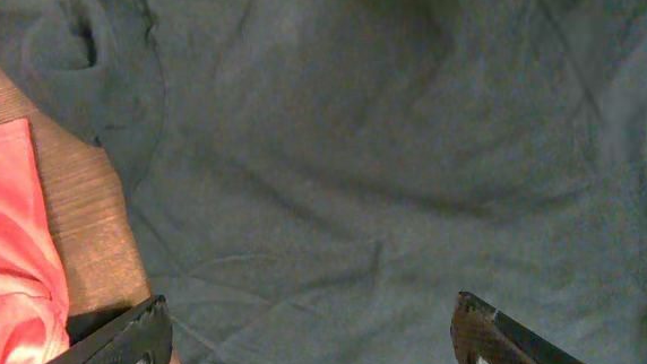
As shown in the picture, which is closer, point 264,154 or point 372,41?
point 264,154

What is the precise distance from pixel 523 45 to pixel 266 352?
1.028ft

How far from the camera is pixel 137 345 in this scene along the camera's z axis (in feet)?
0.252

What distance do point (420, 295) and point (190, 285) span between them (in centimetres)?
16.6

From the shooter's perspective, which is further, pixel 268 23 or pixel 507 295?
pixel 268 23

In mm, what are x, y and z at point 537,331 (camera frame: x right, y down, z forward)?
(153, 107, 263)

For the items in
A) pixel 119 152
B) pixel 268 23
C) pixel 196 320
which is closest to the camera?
pixel 196 320

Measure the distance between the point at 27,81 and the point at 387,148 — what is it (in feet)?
0.928

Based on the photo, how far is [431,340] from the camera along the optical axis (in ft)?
0.852

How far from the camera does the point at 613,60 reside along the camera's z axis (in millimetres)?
306

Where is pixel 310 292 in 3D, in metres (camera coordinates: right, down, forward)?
(-0.010, 0.079, 0.263)

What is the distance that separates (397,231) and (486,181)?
0.262ft

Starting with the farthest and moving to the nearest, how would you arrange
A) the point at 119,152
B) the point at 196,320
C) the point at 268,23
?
the point at 268,23 > the point at 119,152 > the point at 196,320

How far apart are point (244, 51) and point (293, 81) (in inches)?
1.88

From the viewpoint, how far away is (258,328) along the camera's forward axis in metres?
0.257

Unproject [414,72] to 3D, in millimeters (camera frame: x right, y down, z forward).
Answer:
(73, -88, 298)

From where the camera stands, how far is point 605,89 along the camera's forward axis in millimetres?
300

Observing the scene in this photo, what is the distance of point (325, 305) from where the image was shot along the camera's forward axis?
26.2 cm

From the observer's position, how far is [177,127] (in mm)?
283

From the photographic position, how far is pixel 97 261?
262 mm

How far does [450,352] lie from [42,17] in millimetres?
406

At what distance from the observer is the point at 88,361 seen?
61 mm
